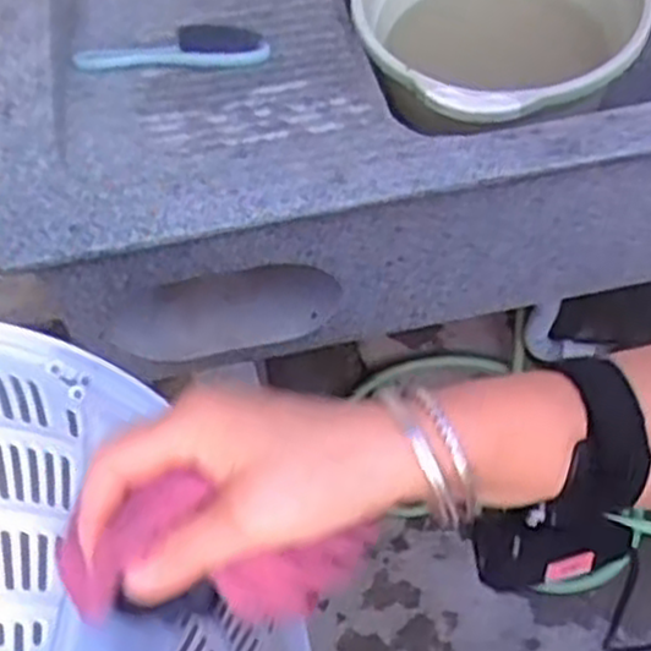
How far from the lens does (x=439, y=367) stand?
1555 millimetres

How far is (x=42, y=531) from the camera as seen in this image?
437 mm

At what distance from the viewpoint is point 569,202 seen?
79.0 cm

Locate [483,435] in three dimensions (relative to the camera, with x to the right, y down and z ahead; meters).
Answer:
(0.062, 0.043, 0.355)

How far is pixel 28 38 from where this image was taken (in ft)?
2.854

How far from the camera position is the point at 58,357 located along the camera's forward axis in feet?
1.775

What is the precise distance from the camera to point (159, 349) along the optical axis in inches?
35.25

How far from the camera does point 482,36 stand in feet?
3.551

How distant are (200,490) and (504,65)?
89.3 centimetres

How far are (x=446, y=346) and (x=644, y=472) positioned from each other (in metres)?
1.177

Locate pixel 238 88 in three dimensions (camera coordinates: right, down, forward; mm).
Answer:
(-77, -215, 857)

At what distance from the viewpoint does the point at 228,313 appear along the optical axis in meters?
0.923

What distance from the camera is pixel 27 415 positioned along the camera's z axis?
482 mm

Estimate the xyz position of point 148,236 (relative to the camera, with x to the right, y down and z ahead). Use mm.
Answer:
(-136, -69, 737)
